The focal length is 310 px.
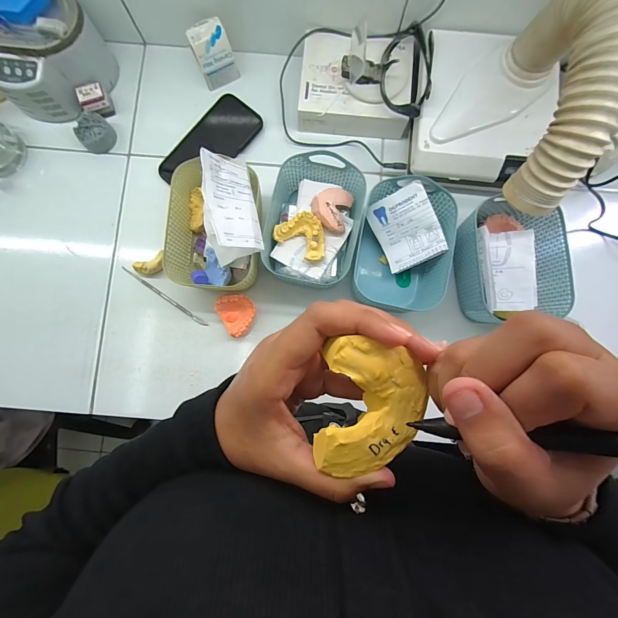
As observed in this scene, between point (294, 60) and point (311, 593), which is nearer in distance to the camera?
point (311, 593)

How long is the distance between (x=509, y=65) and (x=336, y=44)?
0.241 metres

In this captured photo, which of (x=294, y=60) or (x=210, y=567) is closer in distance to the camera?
(x=210, y=567)

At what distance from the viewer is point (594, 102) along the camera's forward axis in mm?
290

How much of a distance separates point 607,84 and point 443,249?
200mm

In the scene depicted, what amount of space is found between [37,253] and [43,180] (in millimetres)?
156

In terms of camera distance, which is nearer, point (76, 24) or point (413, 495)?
point (413, 495)

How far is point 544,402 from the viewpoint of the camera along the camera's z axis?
0.098 meters

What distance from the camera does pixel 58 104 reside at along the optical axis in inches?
18.24

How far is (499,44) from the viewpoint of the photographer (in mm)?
422

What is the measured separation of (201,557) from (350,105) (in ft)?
1.734

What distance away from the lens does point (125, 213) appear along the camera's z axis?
1.594ft

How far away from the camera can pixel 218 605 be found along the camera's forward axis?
12.5 centimetres

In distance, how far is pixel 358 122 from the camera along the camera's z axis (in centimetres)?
47.9

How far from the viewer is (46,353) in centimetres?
46.4

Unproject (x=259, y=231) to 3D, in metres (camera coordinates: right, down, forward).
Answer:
(-0.059, -0.092, 0.375)

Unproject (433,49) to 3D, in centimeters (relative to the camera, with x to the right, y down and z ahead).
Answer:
(17.2, -35.7, 43.3)

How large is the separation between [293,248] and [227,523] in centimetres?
35.0

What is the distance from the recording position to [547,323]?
0.103 metres

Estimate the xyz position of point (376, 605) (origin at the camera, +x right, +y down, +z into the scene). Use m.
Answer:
(0.028, 0.121, 0.129)

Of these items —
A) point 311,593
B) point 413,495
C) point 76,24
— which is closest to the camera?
point 311,593

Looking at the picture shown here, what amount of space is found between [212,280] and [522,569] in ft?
1.359

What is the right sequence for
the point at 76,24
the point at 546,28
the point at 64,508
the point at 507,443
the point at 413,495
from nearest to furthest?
the point at 507,443
the point at 413,495
the point at 64,508
the point at 546,28
the point at 76,24
